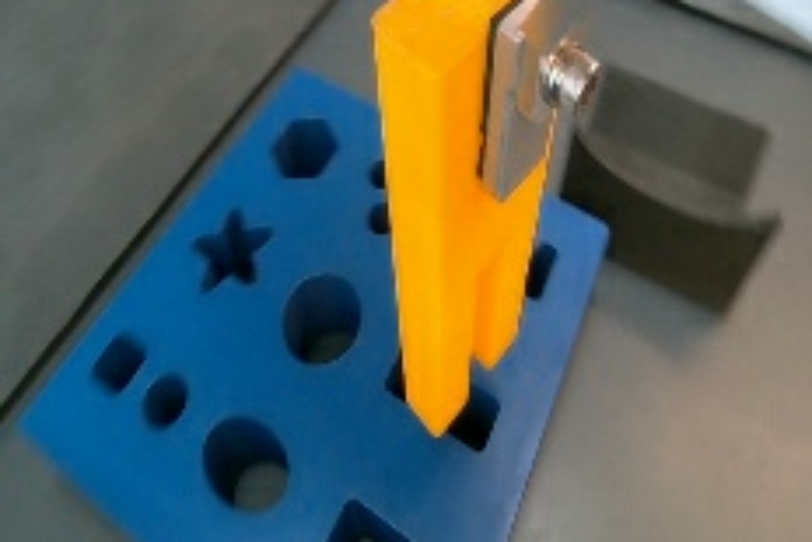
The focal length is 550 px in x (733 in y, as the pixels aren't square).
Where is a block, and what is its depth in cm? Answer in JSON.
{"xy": [239, 410], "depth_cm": 26.9}
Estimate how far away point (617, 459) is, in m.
0.308
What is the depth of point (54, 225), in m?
0.339
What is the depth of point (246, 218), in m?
0.324
